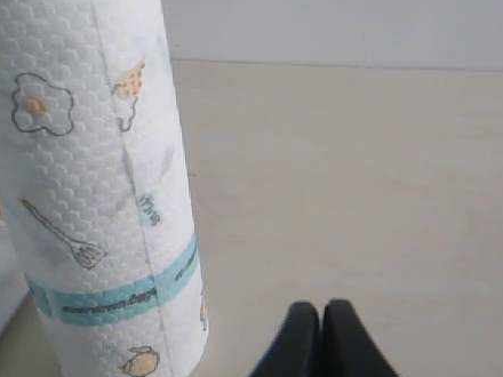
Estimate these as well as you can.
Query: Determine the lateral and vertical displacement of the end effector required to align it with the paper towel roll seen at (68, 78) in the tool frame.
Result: left by 89 mm / up by 40 mm
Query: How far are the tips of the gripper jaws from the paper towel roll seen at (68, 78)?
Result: 139 mm
